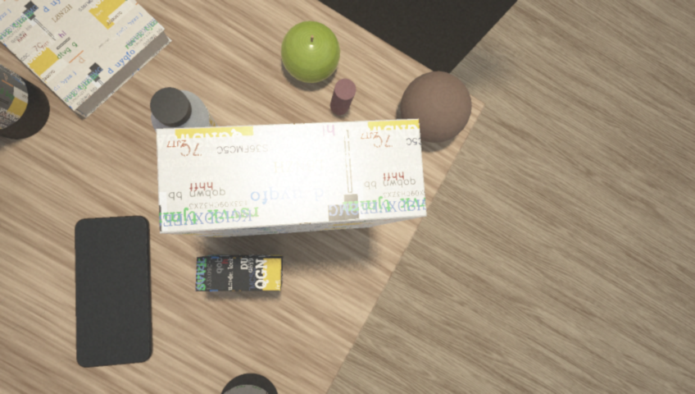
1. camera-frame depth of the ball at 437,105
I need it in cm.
44.8
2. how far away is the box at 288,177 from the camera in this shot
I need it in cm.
27.5
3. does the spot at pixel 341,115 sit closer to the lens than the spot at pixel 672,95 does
Yes
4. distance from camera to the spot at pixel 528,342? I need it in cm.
142.6
